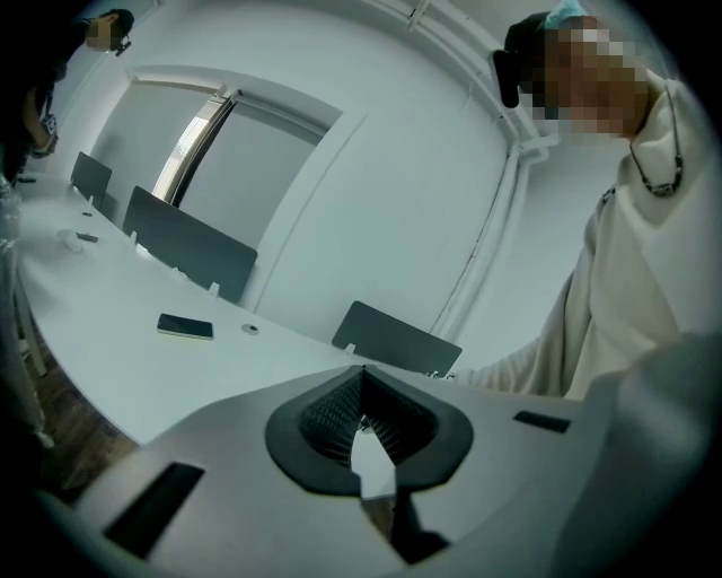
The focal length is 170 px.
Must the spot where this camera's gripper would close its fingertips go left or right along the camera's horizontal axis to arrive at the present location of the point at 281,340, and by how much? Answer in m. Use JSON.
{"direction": "left", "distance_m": 0.308}

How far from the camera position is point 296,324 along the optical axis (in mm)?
786

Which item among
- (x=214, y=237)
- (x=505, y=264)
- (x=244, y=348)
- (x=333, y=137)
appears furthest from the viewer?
(x=505, y=264)

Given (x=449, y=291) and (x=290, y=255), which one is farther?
(x=449, y=291)

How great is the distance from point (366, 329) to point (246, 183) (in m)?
0.986

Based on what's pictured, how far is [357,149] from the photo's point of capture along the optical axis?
2.282 ft

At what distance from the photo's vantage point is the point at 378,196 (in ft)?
2.540

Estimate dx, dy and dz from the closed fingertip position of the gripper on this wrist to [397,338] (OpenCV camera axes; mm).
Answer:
(177, 212, 690)

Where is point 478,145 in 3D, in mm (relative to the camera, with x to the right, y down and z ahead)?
(870, -1019, 882)

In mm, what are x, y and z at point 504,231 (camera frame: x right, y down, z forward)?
(1108, -399, 1040)

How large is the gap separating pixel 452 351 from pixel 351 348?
0.633 m

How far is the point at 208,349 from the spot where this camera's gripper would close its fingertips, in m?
0.493

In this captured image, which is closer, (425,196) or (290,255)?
(290,255)

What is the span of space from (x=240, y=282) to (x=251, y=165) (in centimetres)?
67.1

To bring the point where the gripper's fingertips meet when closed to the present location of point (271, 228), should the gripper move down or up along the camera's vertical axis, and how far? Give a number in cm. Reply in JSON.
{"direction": "up", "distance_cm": 28.6}

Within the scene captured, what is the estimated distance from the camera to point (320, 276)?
77.5cm

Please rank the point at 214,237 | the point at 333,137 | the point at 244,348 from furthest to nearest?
the point at 333,137, the point at 214,237, the point at 244,348

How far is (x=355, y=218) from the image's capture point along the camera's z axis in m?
0.766

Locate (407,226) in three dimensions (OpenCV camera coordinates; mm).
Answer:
(251, -303, 849)

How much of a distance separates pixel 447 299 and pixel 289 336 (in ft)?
3.094

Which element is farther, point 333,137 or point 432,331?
point 432,331

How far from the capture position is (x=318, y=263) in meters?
0.760

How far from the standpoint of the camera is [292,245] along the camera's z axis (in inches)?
28.00

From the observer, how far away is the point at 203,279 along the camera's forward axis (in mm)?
547

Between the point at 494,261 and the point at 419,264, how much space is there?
0.660 m

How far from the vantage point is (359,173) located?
725mm

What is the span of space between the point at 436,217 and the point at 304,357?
3.156 feet
